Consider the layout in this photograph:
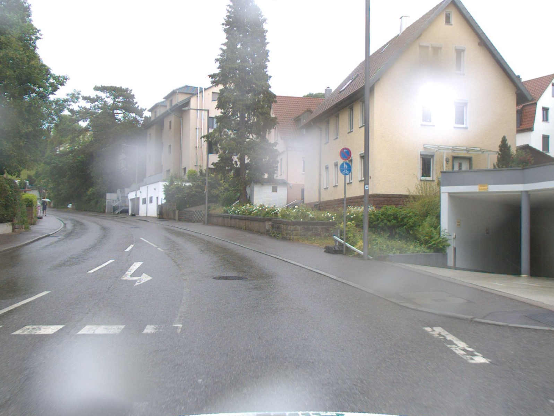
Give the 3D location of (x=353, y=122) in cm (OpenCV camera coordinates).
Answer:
(450, -476, 3283)

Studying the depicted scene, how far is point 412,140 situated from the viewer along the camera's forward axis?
1194 inches

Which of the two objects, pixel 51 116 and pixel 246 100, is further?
pixel 246 100

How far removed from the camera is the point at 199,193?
165 ft

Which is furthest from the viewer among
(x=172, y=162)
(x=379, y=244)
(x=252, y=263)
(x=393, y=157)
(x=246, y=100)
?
(x=172, y=162)

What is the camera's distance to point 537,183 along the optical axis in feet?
54.8

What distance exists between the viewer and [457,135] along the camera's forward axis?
3095 centimetres

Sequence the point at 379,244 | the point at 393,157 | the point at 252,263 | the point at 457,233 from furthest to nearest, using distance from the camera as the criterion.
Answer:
the point at 393,157
the point at 457,233
the point at 379,244
the point at 252,263

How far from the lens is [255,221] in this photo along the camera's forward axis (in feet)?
101

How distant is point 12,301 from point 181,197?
136 feet

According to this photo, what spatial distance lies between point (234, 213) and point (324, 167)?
6.83m

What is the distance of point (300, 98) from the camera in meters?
53.5

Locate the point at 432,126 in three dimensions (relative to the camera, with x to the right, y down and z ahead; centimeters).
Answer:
(852, -426, 3070)

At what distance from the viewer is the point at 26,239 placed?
24.0 m

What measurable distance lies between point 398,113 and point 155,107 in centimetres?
5051

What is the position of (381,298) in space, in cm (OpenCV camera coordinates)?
(178, 147, 958)

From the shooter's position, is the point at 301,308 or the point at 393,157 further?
the point at 393,157

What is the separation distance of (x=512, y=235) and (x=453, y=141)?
8066 mm

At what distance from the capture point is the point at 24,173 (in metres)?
27.9

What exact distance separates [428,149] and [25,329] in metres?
26.5

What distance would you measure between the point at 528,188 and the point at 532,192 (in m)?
0.17

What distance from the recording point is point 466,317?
7671 mm
